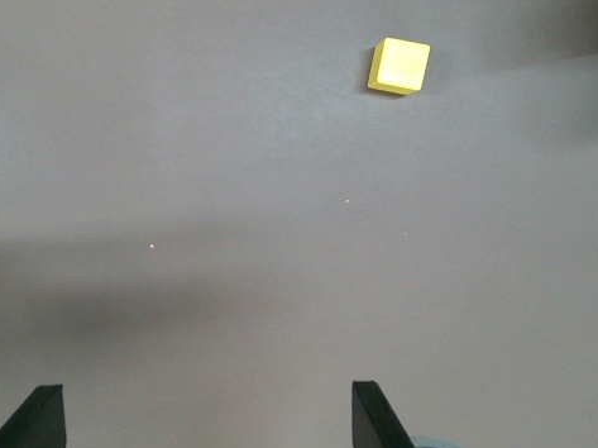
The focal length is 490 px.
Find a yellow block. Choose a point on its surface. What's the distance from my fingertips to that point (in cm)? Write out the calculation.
Where the fingertips would meet: pixel (208, 391), depth ≈ 16.4 cm
Yellow block: pixel (398, 60), depth ≈ 51.8 cm
Ahead = object depth - fingertip depth = 51.8 - 16.4 = 35.4 cm
Right of the fingertips ≈ 17.9 cm
Down from the fingertips ≈ -22.2 cm
Distance = sqrt(ahead^2 + right^2 + down^2) = sqrt(35.4^2 + 17.9^2 + (-22.2)^2) = 45.5 cm
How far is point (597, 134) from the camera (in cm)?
56.7
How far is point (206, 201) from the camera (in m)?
0.596
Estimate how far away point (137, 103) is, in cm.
58.3
